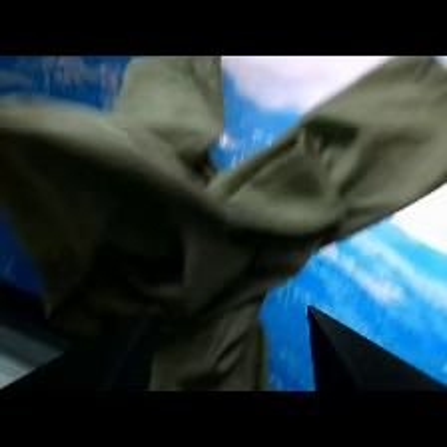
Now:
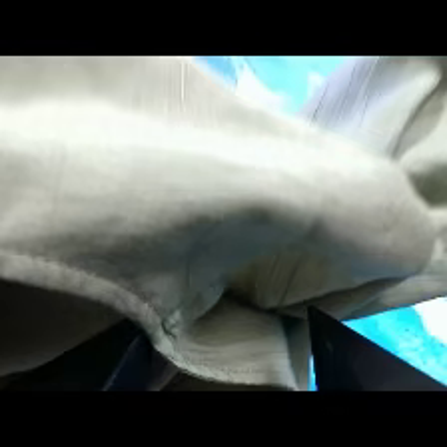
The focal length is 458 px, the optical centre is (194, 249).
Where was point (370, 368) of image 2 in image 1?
on the gripper
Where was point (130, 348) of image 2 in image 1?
on the gripper
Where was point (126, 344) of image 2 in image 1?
on the gripper
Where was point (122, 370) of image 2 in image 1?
on the gripper
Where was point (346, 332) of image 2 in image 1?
on the gripper
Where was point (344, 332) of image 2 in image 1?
on the gripper
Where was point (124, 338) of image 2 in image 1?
on the gripper
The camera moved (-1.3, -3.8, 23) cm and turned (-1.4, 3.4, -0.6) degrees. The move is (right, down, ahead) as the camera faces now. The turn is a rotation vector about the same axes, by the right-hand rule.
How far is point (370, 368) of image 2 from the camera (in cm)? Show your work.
In image 1: it moves with the camera, so can't triangulate
Depth by eye ≈ 11.6 cm
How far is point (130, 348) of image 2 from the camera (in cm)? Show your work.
In image 1: it moves with the camera, so can't triangulate
Depth by eye ≈ 13.1 cm
